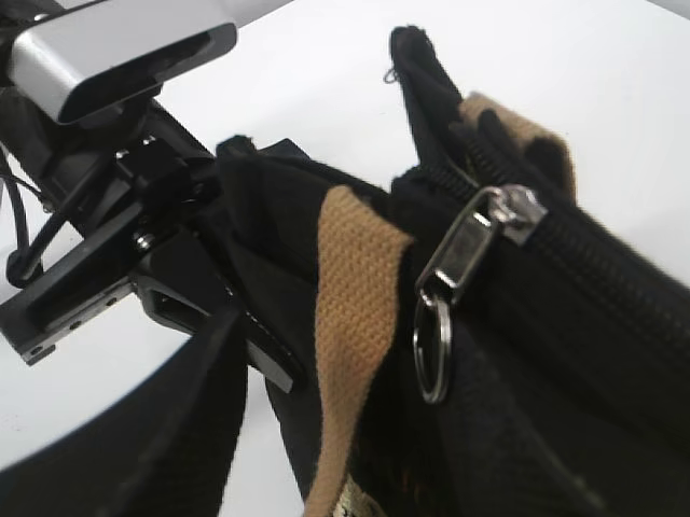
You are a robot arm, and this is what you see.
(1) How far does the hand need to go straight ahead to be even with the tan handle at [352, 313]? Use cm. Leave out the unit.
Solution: 1.3
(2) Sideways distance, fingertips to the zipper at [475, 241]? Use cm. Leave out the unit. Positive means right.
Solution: 2.7
